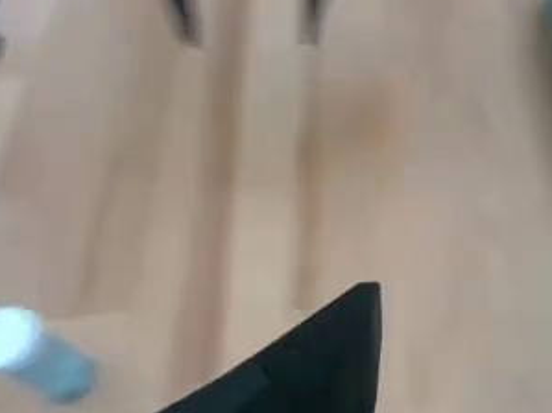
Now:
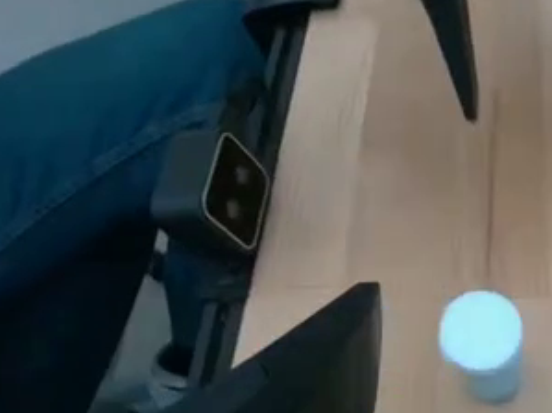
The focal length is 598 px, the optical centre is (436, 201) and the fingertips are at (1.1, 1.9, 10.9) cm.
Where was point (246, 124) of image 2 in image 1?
out of view
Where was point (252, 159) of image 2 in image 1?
out of view
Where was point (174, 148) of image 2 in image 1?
out of view
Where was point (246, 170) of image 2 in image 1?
out of view
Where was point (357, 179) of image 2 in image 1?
out of view
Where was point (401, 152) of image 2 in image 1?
[30, 192]
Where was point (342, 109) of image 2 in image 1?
out of view
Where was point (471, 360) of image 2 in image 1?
out of view
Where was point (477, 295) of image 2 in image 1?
[6, 310]
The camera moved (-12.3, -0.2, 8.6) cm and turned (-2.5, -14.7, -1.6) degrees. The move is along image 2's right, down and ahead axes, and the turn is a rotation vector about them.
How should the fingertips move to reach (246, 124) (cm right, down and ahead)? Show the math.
Same point in image 1: out of view, so can't triangulate
Depth ~ 30.1 cm
Right of the camera = (x - centre x) * depth / focal length = (246 - 436) * 30.1 / 598 = -9.6 cm
Down from the camera = (y - centre y) * depth / focal length = (124 - 201) * 30.1 / 598 = -3.9 cm
Offset = (right, down, depth) - fingertips = (-9.6, -3.9, 30.1) - (1.1, 1.9, 10.9) = (-10.7, -5.8, 19.2) cm
Is that point where the fingertips would close? no
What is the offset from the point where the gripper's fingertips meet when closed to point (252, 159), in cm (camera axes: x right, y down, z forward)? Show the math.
Same point in image 1: out of view, so can't triangulate
Depth ~ 28.0 cm
Right of the camera = (x - centre x) * depth / focal length = (252 - 436) * 28.0 / 598 = -8.6 cm
Down from the camera = (y - centre y) * depth / focal length = (159 - 201) * 28.0 / 598 = -2.0 cm
Offset = (right, down, depth) - fingertips = (-8.6, -2.0, 28.0) - (1.1, 1.9, 10.9) = (-9.7, -3.9, 17.1) cm
Is that point where the fingertips would close? no
